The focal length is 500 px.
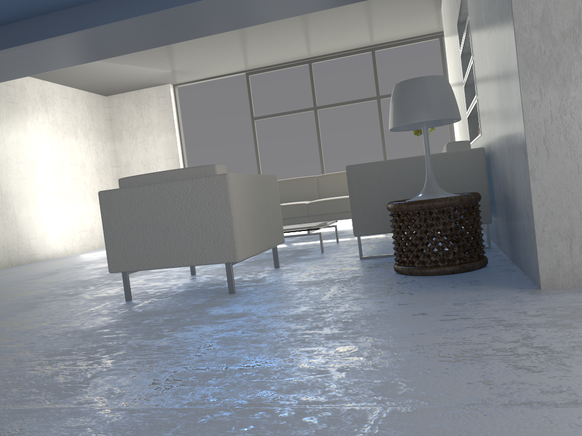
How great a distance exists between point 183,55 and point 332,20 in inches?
80.7

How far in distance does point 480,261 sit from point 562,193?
0.65 m

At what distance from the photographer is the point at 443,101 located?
2335mm

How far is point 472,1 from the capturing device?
2.93 m

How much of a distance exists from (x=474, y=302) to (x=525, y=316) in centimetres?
24

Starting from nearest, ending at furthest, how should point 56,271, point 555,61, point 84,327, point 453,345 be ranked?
point 453,345, point 555,61, point 84,327, point 56,271

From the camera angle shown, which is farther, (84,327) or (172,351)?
(84,327)

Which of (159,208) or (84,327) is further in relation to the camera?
(159,208)

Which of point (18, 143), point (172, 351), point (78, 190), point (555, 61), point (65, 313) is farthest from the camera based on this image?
point (78, 190)

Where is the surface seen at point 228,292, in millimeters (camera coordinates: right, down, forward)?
(-317, 377, 2543)

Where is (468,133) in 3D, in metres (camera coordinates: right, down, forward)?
(1.49, -0.71, 4.24)

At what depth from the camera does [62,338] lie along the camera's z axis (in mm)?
1974

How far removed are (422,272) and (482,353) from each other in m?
1.11

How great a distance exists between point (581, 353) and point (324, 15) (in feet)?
17.8

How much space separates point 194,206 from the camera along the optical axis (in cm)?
250

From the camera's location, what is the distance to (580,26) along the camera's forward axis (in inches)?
67.8

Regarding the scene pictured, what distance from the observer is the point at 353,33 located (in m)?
6.71

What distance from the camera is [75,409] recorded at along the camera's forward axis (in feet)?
3.93

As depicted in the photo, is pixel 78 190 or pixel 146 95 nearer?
pixel 78 190

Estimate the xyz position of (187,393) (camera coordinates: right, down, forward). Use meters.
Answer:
(-0.25, 0.42, 1.21)

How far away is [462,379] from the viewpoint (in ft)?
3.60

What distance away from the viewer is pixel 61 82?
7.33m

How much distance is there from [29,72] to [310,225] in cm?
329
